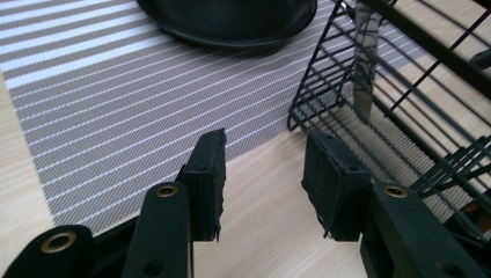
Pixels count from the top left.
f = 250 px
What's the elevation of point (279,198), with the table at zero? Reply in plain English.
Measured up from the table, point (279,198) is at 0.0 cm.
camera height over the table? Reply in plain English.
The camera is 18.8 cm above the table.
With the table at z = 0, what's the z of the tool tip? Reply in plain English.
The tool tip's height over the table is 8.8 cm.
